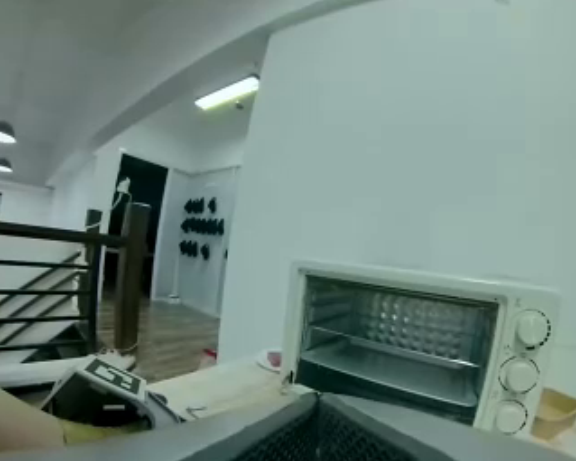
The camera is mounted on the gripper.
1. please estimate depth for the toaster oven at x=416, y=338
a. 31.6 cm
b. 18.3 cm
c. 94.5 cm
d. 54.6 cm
d
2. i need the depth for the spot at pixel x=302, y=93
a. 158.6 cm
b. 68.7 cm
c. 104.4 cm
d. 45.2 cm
c
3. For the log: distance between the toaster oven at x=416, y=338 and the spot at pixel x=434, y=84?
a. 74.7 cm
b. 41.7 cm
a
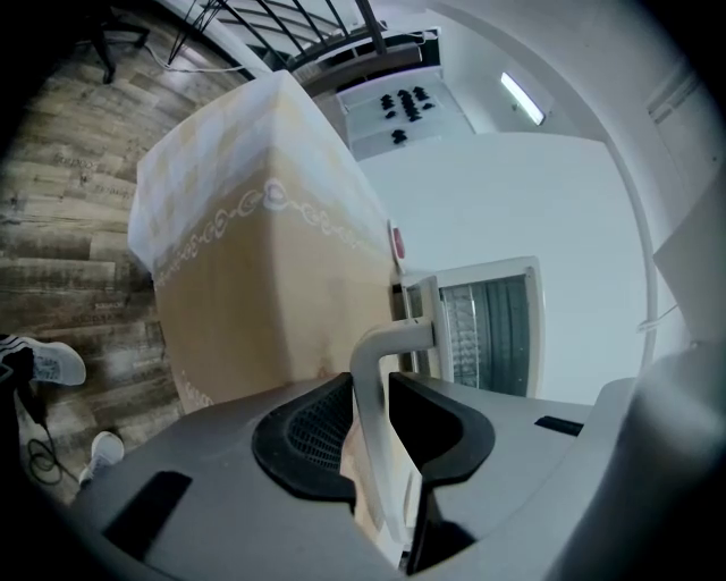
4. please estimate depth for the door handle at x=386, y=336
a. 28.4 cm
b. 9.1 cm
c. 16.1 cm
b
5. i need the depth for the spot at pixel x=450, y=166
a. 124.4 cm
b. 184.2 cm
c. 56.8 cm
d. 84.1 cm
c
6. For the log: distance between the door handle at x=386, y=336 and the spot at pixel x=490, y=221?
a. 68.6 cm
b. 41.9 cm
a
